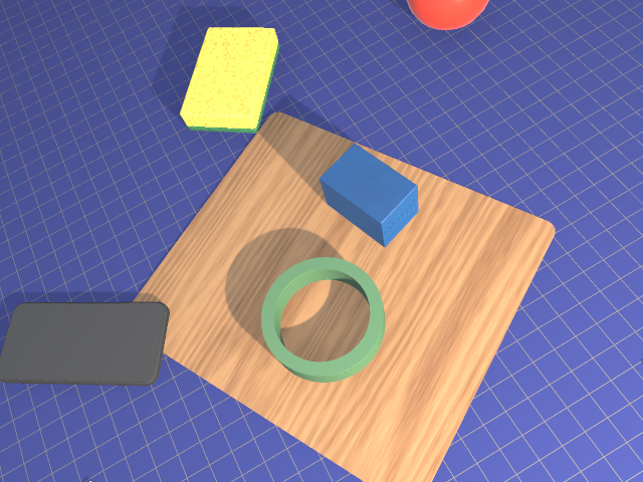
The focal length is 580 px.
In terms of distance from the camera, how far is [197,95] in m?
0.571

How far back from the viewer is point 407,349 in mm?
454

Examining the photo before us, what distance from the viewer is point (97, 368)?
48.0cm

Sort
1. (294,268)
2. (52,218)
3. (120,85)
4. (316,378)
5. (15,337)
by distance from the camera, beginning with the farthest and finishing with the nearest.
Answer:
(120,85)
(52,218)
(15,337)
(294,268)
(316,378)

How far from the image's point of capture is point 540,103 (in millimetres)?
535

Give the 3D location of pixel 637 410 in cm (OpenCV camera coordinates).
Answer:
(22.3, 11.9, 41.1)

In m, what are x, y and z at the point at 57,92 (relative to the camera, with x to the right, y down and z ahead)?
(-0.290, -0.163, 0.641)

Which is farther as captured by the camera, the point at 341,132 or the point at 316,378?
the point at 341,132

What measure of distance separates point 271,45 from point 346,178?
0.197 m

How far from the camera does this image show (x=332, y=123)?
56.3 cm

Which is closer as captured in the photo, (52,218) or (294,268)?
(294,268)

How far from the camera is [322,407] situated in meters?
0.446

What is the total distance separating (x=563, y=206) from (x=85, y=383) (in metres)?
0.421

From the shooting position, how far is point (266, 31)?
59.4 centimetres

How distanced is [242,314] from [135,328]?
91mm

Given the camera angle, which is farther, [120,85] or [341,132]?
[120,85]

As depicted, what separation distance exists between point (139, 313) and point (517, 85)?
402 millimetres

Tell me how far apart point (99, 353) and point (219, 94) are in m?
0.264

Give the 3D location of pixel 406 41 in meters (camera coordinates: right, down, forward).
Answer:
(0.086, -0.203, 0.593)

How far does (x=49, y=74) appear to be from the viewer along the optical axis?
2.150ft

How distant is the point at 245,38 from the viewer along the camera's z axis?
594 mm

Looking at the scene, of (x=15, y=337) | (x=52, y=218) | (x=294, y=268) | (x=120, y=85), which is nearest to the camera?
(x=294, y=268)

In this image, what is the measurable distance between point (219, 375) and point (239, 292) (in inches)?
2.80
